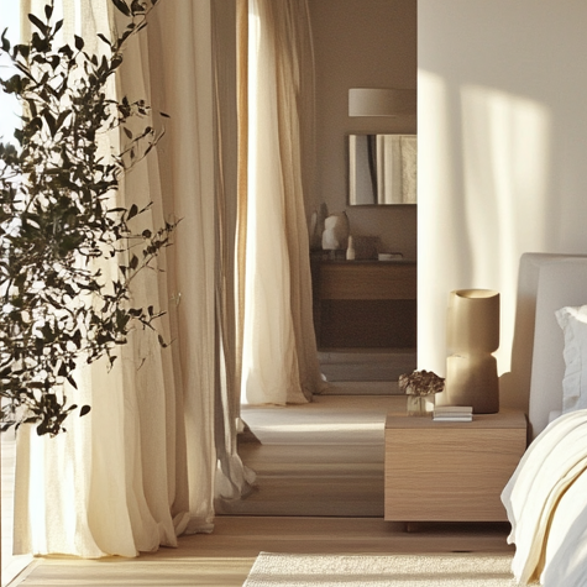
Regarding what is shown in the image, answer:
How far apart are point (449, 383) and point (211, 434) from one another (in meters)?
0.94

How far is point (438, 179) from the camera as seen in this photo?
16.4ft

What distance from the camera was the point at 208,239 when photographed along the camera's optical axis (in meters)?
4.96

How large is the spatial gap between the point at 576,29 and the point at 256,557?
90.7 inches

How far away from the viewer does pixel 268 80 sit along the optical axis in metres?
5.15

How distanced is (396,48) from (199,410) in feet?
5.24

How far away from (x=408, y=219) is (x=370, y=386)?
0.68m

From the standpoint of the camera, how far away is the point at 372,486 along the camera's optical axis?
509cm

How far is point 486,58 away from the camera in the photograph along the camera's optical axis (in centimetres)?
492

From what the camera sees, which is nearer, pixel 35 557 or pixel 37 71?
pixel 37 71

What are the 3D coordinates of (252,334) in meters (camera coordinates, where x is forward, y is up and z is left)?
(5.27, -0.16, 0.16)

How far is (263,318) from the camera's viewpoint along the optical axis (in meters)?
5.23

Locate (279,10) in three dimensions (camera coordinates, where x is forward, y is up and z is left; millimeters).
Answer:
(5106, 1121, 54)

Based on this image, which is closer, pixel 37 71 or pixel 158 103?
pixel 37 71

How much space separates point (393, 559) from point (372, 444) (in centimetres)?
80

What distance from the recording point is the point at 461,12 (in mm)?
4914

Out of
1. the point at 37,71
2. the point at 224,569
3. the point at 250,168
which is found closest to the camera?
the point at 37,71

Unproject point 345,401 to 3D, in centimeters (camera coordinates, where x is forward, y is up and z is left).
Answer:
(516, -43, -21)

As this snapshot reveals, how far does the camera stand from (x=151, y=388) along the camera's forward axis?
459 cm

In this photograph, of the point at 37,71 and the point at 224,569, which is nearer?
the point at 37,71

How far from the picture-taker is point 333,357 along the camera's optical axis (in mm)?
5169

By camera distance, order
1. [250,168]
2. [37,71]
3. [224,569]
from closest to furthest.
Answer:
[37,71] → [224,569] → [250,168]

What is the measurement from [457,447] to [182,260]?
1.25 m
